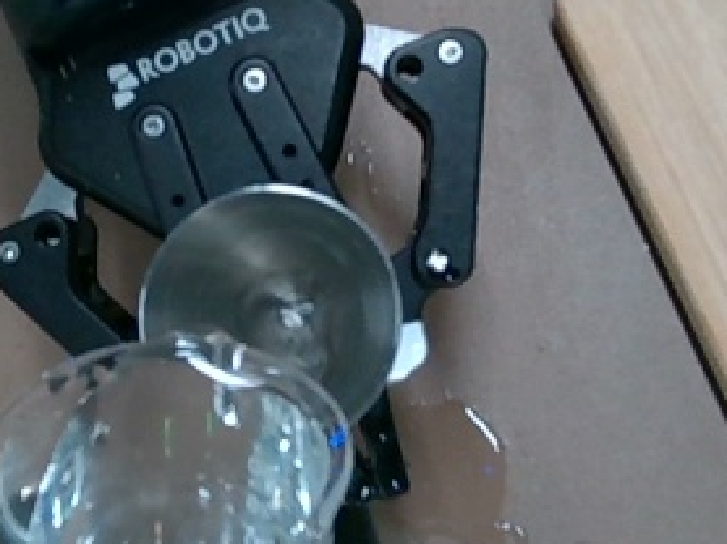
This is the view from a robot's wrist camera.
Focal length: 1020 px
> Camera-to-point (385, 69) range? A rough figure will do.
approximately 190 millimeters
> How far into the scene is the metal cup at (283, 304), counting from the camera? A rough figure will do.
approximately 167 millimeters
> What is the distance between the camera and point (158, 477)? A rough figure will do.
approximately 147 millimeters
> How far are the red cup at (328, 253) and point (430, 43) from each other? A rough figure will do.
no red cup in this image
